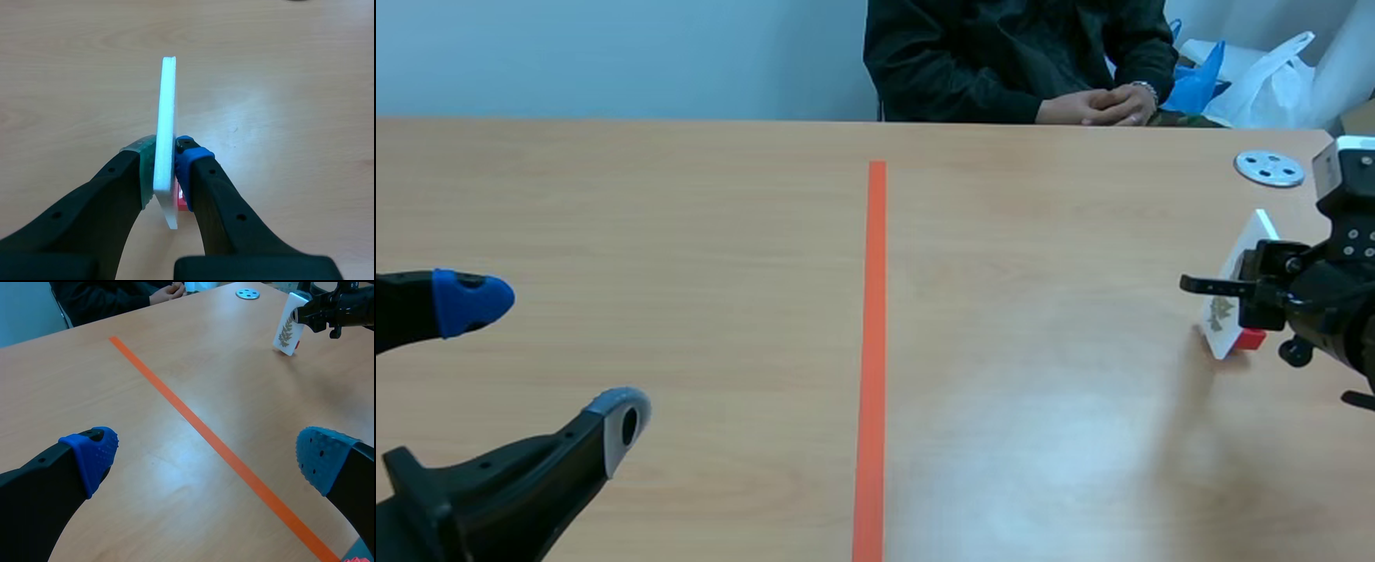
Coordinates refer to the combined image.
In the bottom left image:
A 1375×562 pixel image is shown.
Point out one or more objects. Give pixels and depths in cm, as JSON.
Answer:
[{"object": "upright white leaf card", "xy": [286, 330], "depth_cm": 48.7}]

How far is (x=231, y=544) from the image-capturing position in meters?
0.277

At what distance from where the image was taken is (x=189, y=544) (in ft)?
0.907

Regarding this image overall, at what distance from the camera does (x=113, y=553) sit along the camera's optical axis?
0.879 ft

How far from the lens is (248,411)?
413mm

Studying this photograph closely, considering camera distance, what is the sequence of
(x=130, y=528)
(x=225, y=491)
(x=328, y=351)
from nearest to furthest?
(x=130, y=528) → (x=225, y=491) → (x=328, y=351)

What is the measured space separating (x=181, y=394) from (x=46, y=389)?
0.834 feet

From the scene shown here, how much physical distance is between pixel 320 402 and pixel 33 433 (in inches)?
20.12

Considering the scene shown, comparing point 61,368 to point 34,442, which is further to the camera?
point 61,368

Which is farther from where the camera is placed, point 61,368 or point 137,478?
point 61,368

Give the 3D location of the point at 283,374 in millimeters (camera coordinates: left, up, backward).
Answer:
(-199, 109, -480)

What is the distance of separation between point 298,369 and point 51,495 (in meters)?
0.528

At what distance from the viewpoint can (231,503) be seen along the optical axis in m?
0.308

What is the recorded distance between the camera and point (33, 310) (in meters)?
0.873

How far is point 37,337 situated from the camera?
0.928m

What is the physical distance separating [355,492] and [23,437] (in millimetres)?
429

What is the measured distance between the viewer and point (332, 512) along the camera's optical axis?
30.6 centimetres

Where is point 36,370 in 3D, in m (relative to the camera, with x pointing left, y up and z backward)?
(0.310, 0.115, -0.461)
